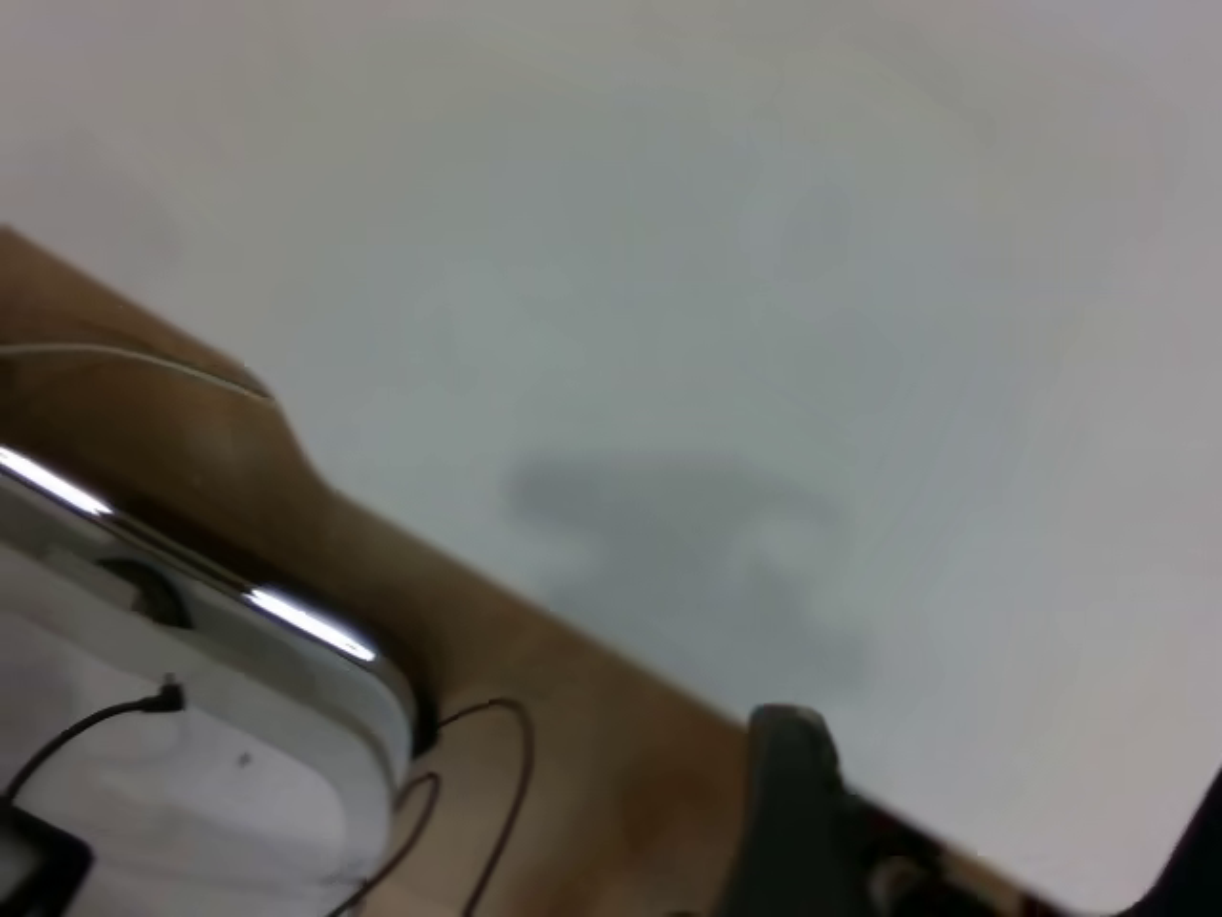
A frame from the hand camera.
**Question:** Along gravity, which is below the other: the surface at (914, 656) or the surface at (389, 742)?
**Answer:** the surface at (914, 656)

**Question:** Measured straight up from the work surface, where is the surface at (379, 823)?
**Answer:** 1.9 cm

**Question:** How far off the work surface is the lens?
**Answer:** 47.7 cm

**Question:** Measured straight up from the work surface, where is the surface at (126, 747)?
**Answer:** 1.6 cm

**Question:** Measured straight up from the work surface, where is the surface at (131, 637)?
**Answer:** 1.7 cm

